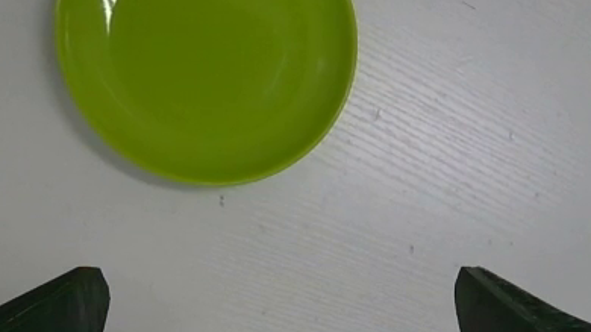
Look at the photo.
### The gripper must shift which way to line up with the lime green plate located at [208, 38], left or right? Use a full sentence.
To grasp the lime green plate located at [208, 38], the jaws have to slide left.

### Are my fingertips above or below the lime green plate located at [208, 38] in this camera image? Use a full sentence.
The fingertips appear below the lime green plate located at [208, 38] in the camera image.

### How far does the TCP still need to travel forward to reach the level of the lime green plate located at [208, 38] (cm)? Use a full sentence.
For the fingertips to be even with the lime green plate located at [208, 38], the arm must advance 17.9 centimeters.

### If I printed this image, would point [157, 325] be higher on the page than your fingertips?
No.

